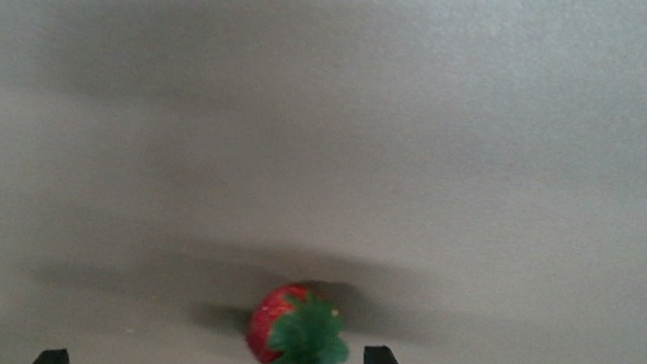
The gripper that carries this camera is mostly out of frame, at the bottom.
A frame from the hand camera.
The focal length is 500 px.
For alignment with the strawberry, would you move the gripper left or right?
Right.
